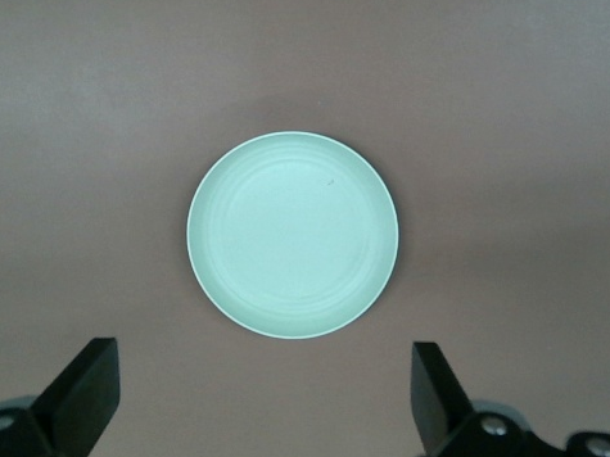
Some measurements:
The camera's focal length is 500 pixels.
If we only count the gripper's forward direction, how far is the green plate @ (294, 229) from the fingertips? Roughly 388 mm.
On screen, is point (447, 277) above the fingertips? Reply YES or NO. YES.
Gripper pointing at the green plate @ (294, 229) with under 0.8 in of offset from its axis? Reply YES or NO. NO
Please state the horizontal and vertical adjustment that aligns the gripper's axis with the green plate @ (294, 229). 6 mm to the right and 51 mm down.
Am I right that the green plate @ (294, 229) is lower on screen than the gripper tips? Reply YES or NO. NO.
